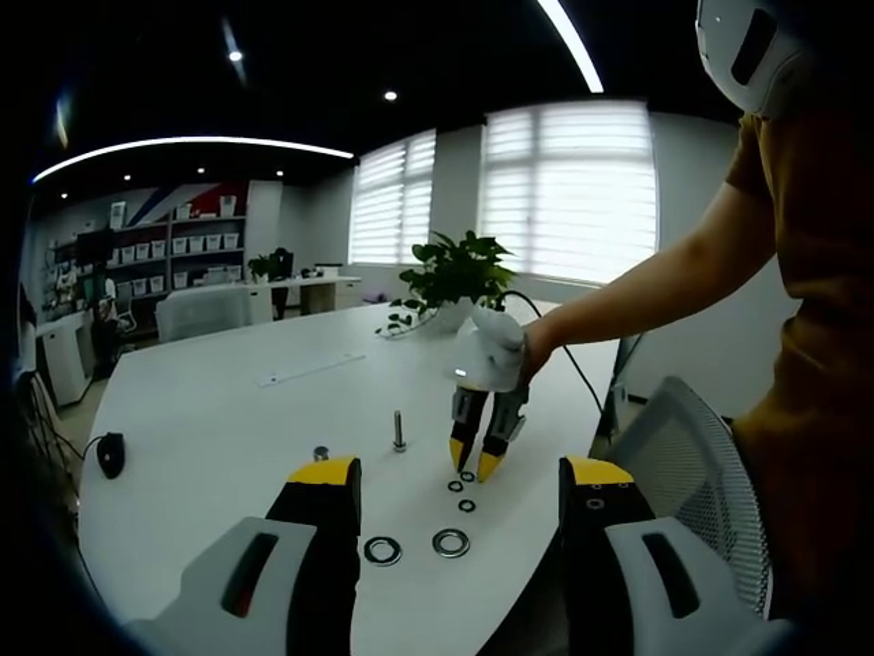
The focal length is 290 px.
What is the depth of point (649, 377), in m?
1.891
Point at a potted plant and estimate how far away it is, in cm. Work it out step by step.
Position in the image: (462, 274)
Endpoints: (408, 283), (511, 278)
Size in pixels = sqrt((511 - 408)**2 + (283 - 278)**2) = 103 px
Actual size ~ 36.8 cm
Depth = focal length * actual size / size in pixels = 290 * 36.8 / 103 = 103.6 cm
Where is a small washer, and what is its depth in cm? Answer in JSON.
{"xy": [444, 533], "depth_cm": 23.8}
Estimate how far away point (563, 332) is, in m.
0.309
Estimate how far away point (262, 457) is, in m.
0.305
